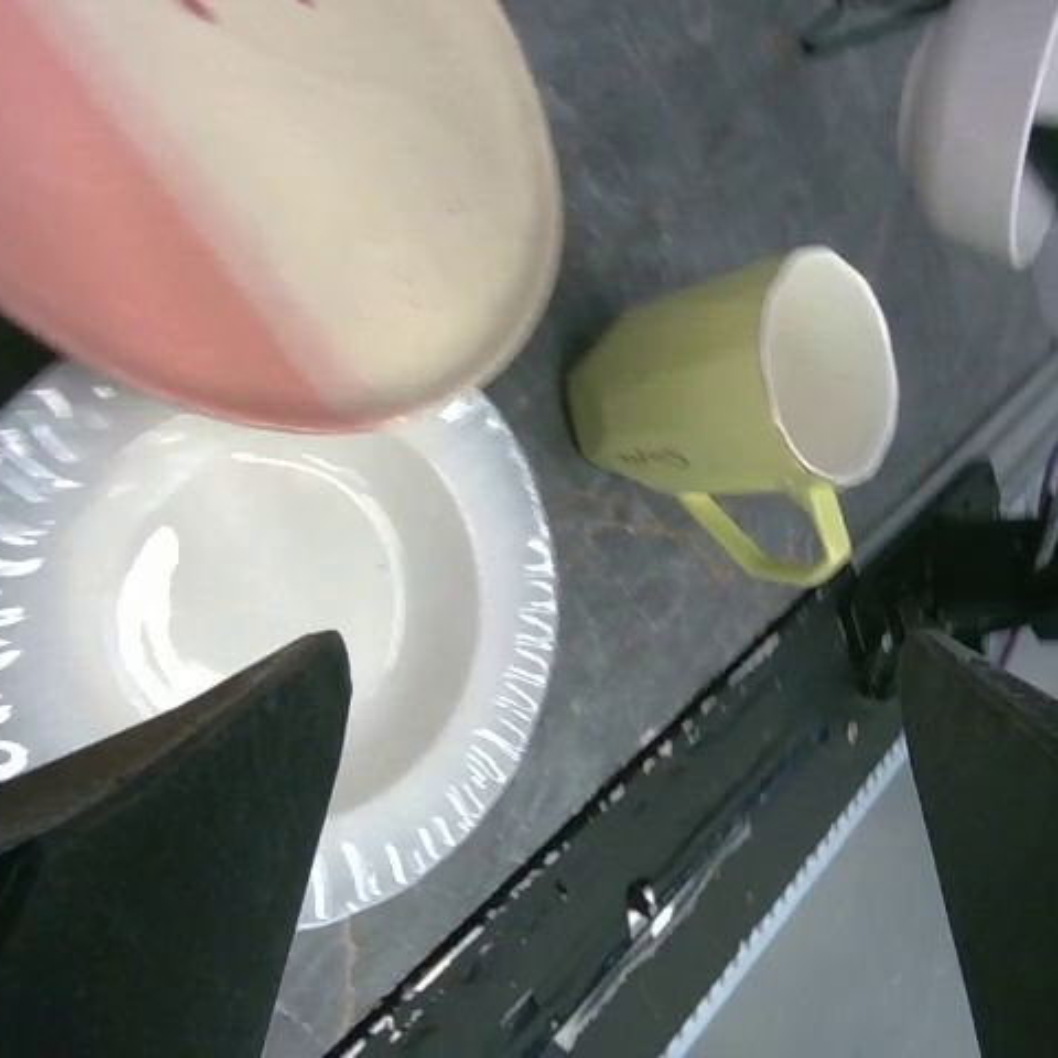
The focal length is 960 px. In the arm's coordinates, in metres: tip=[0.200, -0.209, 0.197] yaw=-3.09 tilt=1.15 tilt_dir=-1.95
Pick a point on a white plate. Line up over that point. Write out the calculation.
White plate: at (236, 596)
Where the gripper would land: (202, 642)
Offset right in the image: about 0.006 m
Offset up in the image: about 0.014 m
Image right, in the arm's axes = (cos(yaw), sin(yaw)) = (cos(-3.09), sin(-3.09)) = (-0.999, -0.052)
Image up, in the arm's axes = (-sin(yaw), cos(yaw)) = (0.052, -0.999)
Move = offset right * image right + offset up * image up = 0.006 * (-0.999, -0.052) + 0.014 * (0.052, -0.999) = (-0.005, -0.014) m
New position = tip + move = (0.200, -0.209) + (-0.005, -0.014) = (0.195, -0.223) m
Distance to move = sqrt((-0.005)^2 + (-0.014)^2) = 0.015 m
Lined up to begin with (within 0.02 m)? 0.015 < 0.02, so yes
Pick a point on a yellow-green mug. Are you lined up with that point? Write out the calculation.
Yellow-green mug: at (743, 386)
Where the gripper would land: (202, 642)
Offset right in the image: about 0.132 m
Offset up in the image: about 0.081 m
Image right, in the arm's axes = (cos(yaw), sin(yaw)) = (cos(-3.09), sin(-3.09)) = (-0.999, -0.052)
Image up, in the arm's axes = (-sin(yaw), cos(yaw)) = (0.052, -0.999)
Move = offset right * image right + offset up * image up = 0.132 * (-0.999, -0.052) + 0.081 * (0.052, -0.999) = (-0.128, -0.088) m
New position = tip + move = (0.200, -0.209) + (-0.128, -0.088) = (0.072, -0.297) m
Distance to move = sqrt((-0.128)^2 + (-0.088)^2) = 0.155 m
Lined up (within 0.02 m)? 0.155 >= 0.02, so no
